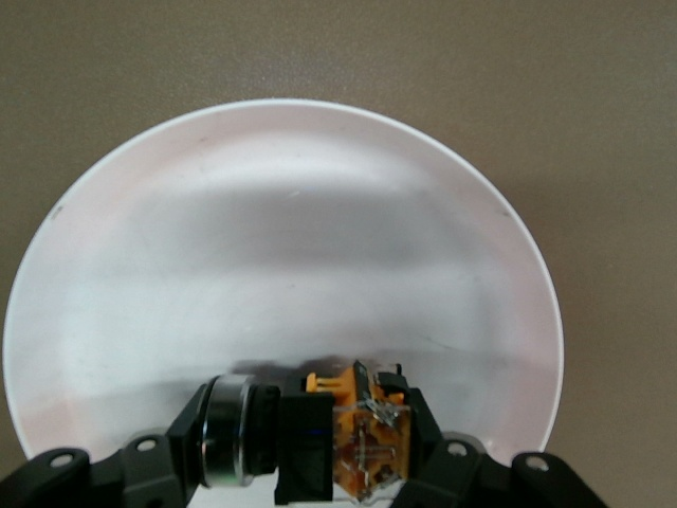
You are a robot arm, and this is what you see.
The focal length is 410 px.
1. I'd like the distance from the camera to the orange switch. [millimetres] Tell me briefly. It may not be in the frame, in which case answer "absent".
That's 119 mm.
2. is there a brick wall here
No.
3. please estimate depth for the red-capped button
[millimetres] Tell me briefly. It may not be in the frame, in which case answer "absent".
absent
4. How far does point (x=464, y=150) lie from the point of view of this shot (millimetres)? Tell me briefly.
141 mm.
